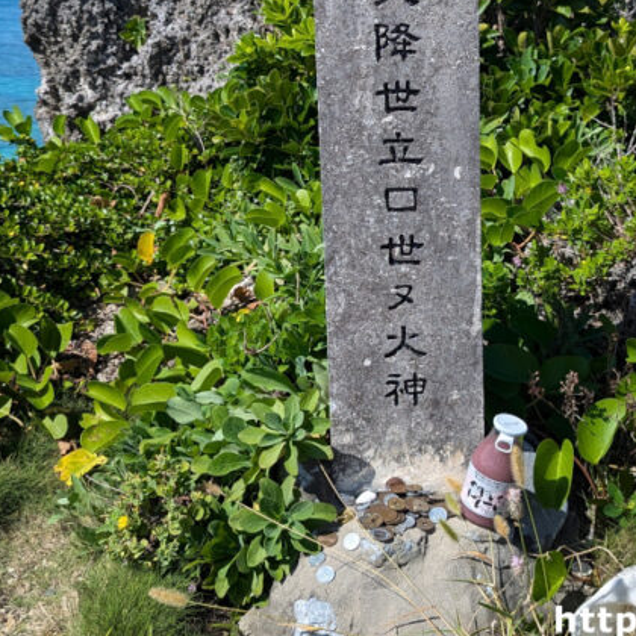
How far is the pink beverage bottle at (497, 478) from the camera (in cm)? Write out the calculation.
Edge pixels: (513, 414), (478, 526)
Real span ~ 34.5 cm
Span in the image = sqrt((513 - 478)**2 + (526 - 414)**2) = 117 px
Focal length ~ 860 px
Distance = focal length * real span / span in the image = 860 * 34.5 / 117 = 253.6 cm
